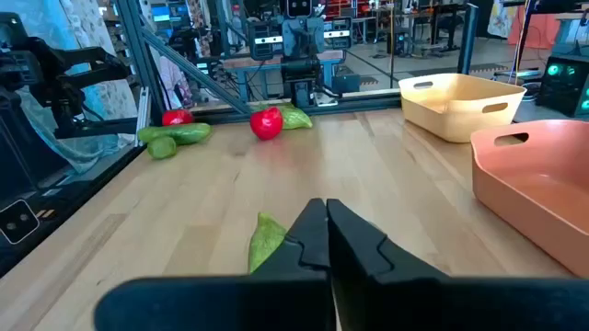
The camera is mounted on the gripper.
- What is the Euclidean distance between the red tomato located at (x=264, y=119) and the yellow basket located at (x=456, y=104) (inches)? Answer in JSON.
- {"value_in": 13.5}
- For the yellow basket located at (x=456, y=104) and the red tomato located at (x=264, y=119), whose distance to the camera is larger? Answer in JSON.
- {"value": "red tomato"}
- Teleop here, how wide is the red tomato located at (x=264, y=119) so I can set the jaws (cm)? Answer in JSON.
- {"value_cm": 6.6}
